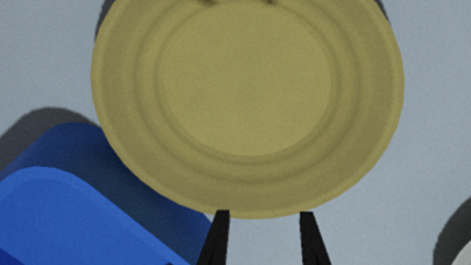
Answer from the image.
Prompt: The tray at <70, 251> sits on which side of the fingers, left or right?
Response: For the tray at <70, 251>, it's left.

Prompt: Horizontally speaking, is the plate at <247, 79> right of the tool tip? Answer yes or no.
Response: no

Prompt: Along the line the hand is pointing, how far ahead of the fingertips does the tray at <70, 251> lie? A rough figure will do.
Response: Estimated 12 cm.

